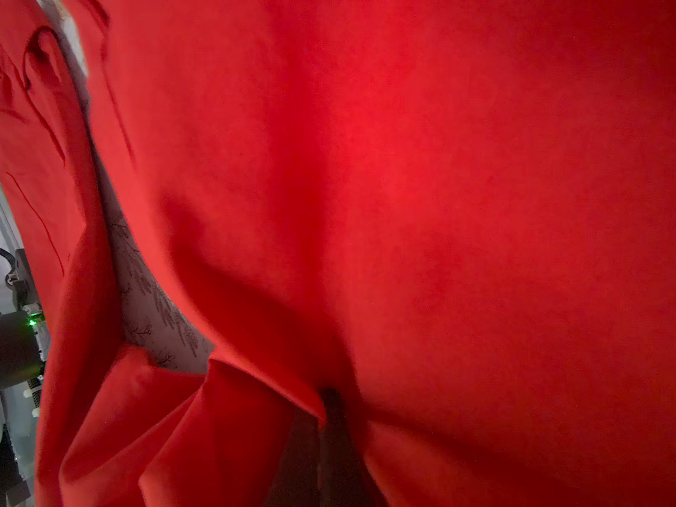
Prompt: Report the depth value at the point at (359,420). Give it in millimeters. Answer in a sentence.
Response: In this image, the depth of the point at (359,420) is roughly 97 mm.

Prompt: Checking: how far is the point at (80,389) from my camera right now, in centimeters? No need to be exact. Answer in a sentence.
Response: In this image, the depth of the point at (80,389) is roughly 14 cm.

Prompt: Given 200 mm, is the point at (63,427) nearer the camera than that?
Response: Yes

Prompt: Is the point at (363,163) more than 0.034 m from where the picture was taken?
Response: Yes

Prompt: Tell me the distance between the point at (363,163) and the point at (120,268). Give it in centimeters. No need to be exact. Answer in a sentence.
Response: Taking depth into account, the point at (363,163) and the point at (120,268) are 19 cm apart.

